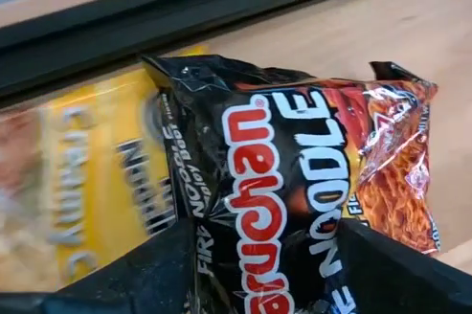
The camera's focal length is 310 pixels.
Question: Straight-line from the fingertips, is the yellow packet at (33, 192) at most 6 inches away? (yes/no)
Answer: Yes

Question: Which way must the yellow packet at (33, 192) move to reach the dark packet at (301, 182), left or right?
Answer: Right

